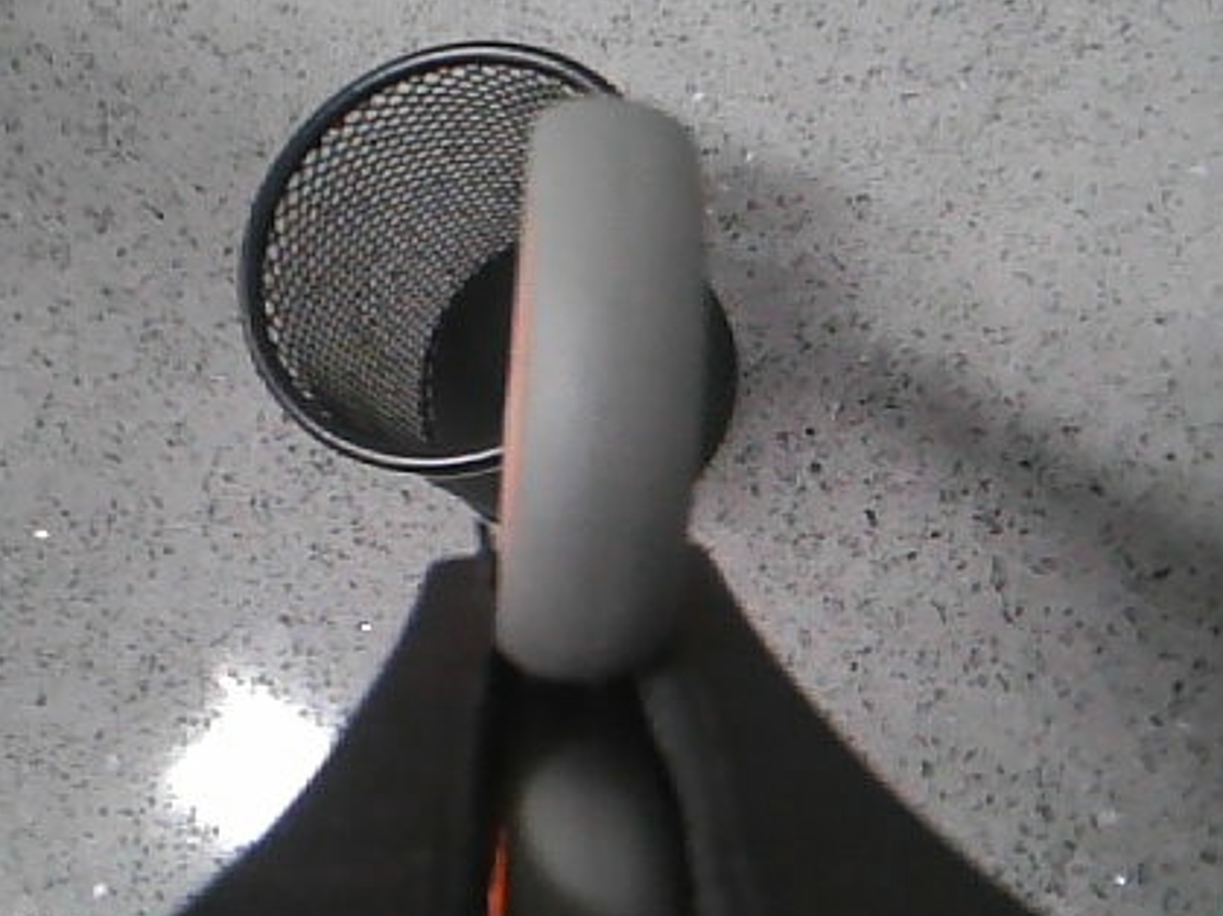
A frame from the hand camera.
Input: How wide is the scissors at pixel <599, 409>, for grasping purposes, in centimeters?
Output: 1.2 centimeters
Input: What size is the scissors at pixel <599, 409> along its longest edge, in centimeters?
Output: 3.7 centimeters
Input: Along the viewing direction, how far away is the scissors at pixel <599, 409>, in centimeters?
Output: 8.4 centimeters
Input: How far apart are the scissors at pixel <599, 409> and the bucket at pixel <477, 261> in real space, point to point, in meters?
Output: 0.289 meters
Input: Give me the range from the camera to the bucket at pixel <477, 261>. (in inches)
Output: 14.6 inches
